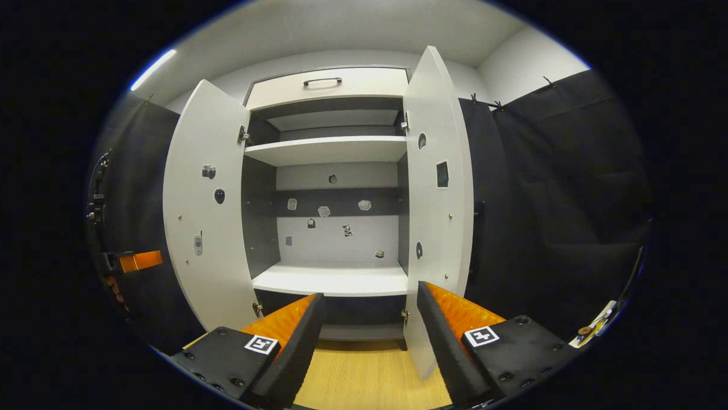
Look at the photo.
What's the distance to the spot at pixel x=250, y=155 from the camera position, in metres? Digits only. 0.261
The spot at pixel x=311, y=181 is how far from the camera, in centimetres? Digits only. 39.0
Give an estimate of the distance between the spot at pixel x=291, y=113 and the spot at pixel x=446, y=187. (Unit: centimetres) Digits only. 28.9
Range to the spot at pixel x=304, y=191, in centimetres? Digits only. 39.0
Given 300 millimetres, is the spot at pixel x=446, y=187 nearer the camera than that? Yes.
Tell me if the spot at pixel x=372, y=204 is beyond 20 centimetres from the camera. Yes.
